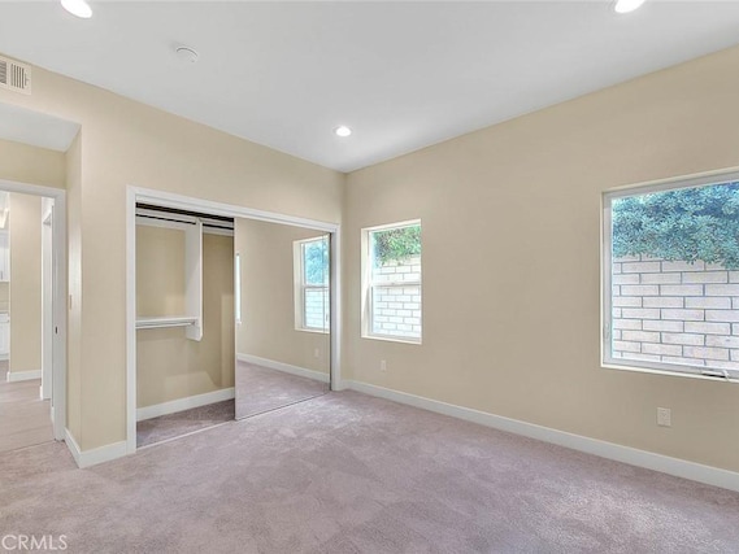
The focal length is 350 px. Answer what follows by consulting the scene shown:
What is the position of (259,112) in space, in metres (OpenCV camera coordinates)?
(-0.99, -1.48, 3.13)

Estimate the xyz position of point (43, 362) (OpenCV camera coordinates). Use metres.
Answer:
(-3.95, 1.04, 4.27)

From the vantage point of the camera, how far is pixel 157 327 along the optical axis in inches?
145

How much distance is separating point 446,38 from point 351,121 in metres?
1.29

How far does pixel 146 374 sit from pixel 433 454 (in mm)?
2979

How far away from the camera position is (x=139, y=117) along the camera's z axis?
9.68ft

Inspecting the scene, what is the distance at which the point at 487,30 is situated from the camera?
2.13 m

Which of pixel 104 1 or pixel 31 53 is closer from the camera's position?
pixel 104 1

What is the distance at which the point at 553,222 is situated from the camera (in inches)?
118

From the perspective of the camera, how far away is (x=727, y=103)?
228 centimetres

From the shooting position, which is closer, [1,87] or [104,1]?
[104,1]

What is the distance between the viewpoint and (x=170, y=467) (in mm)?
2611

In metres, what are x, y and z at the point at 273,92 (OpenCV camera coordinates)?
(-0.78, -1.50, 2.83)

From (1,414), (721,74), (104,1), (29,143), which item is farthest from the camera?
(1,414)

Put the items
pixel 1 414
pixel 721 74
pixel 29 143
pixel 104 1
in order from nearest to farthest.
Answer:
pixel 104 1 < pixel 721 74 < pixel 29 143 < pixel 1 414

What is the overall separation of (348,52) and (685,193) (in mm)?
2609

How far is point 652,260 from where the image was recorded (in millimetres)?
2624

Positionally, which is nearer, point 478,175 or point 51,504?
point 51,504

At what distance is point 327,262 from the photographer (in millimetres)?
4735

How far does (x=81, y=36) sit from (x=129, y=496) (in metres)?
2.93

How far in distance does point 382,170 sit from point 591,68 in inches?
93.2

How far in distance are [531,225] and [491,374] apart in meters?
1.46

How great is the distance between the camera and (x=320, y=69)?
2.52 m
